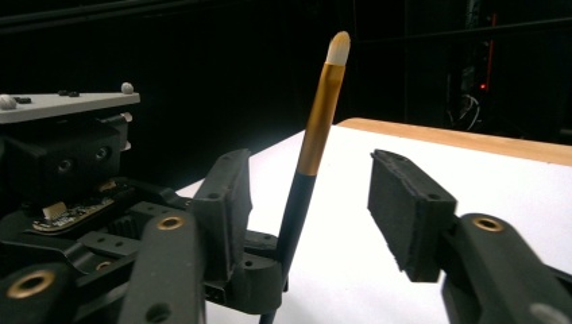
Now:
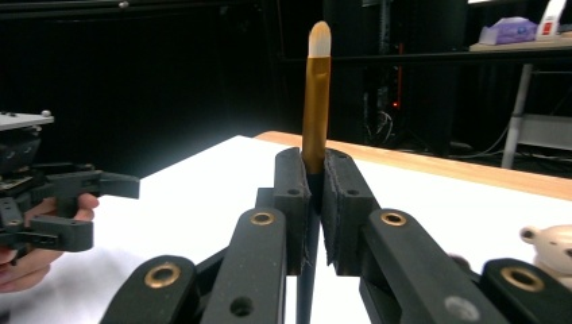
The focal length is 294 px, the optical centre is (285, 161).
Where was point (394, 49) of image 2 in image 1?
[485, 21]
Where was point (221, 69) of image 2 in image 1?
[291, 55]
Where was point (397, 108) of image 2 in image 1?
[485, 91]
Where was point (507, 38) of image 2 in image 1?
out of view
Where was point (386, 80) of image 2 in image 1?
[473, 58]
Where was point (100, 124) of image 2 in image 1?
[180, 114]
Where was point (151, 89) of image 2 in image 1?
[225, 78]
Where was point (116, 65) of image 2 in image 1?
[194, 56]
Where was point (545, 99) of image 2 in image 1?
out of view
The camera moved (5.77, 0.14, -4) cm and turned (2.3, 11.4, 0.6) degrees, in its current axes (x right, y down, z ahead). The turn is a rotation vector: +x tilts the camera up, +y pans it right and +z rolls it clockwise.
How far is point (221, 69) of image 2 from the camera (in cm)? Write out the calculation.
Match in image 1: (291, 55)
Lens distortion: small
Without the rotation = (291, 55) rotated by (-2.3, -11.4, -0.6) degrees = (231, 67)
Parallax in x = 231 - 221 = 10 px
Pixels from centre = 231 - 285 = -54 px
Depth = (focal length * move right - pixels from centre * move ahead) / parallax = (294 * 5.77 - (-54) * (-4)) / 10 = (1696.38 - 216) / 10 = 1480.38 / 10 = 148.0 cm
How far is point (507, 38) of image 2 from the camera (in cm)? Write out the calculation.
Match in image 1: out of view, so can't triangulate
Depth ~ 97.5 cm
